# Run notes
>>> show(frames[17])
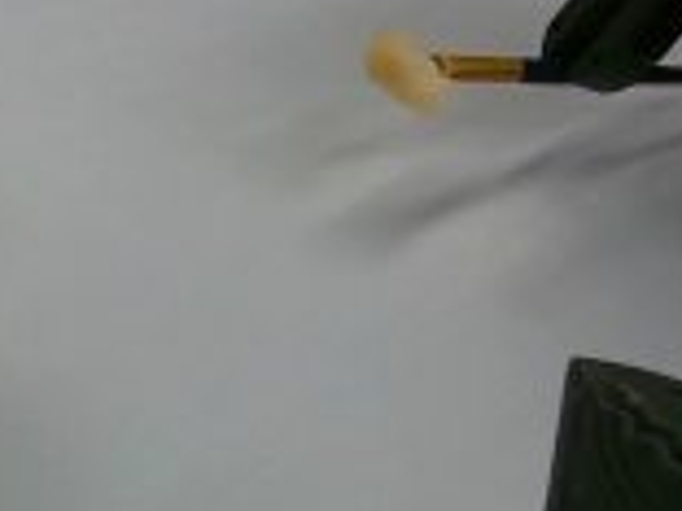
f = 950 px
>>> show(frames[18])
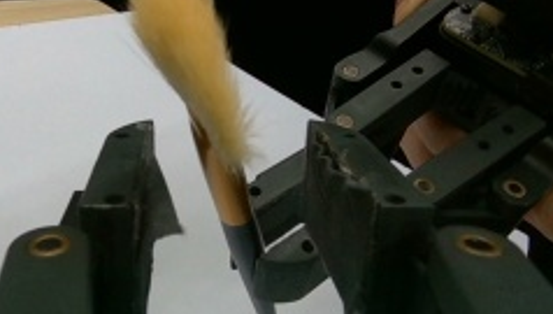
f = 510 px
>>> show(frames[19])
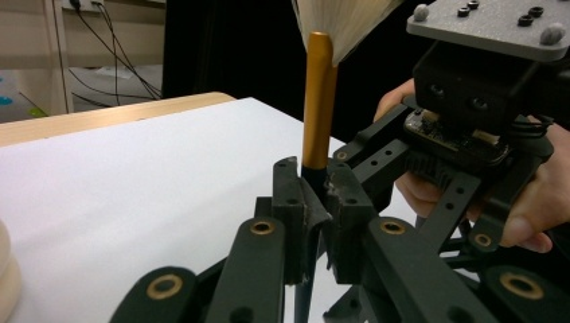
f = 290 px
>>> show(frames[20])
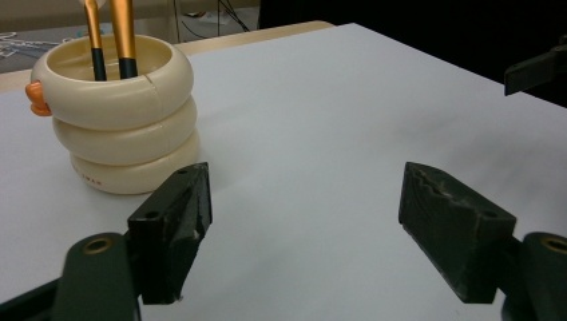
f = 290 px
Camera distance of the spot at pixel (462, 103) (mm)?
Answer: It's 423 mm away.
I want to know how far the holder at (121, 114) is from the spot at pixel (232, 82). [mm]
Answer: approx 229 mm
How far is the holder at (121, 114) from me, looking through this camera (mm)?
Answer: 182 mm.
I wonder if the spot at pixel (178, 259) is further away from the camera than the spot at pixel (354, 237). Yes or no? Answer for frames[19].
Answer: yes
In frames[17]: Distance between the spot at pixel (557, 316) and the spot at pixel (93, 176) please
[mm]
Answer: Estimated: 143 mm.
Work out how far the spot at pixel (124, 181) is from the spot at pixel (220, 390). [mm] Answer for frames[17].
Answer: They're about 87 mm apart.
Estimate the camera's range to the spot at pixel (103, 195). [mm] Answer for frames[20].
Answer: It's 231 mm away.
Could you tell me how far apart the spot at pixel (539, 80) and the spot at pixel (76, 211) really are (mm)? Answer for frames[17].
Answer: Around 155 mm.
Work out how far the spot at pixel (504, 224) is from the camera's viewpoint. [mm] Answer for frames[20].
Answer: Approximately 65 mm.
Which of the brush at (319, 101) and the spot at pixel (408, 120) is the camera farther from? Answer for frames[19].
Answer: The spot at pixel (408, 120) is farther.
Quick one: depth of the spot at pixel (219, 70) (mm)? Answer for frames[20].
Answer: 417 mm, roughly.
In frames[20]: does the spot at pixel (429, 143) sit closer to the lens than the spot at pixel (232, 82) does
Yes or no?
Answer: yes
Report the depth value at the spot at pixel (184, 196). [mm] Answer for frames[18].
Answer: Depth: 363 mm.
